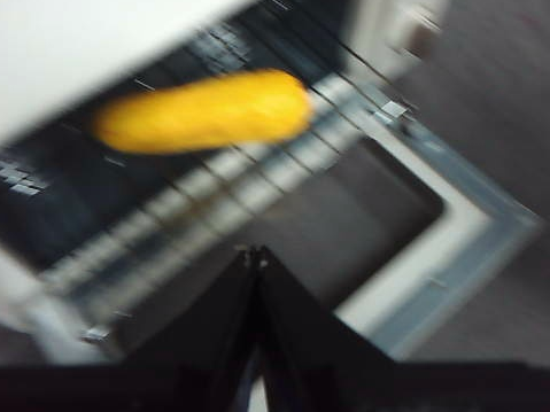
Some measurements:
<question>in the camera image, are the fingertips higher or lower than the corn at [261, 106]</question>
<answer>Lower</answer>
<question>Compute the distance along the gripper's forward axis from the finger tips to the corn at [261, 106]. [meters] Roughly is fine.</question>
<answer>About 0.15 m</answer>
